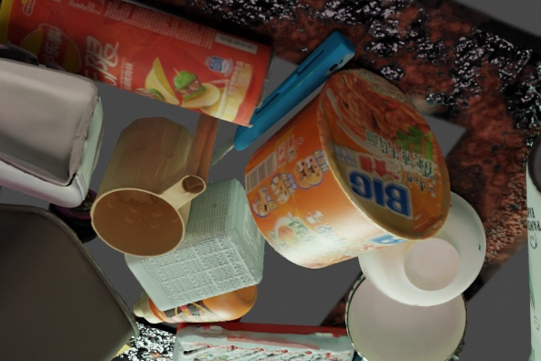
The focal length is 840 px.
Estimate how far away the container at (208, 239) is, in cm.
81.6
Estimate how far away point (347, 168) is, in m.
0.65
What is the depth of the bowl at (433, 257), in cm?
76.1
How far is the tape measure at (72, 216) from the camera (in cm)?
83.6
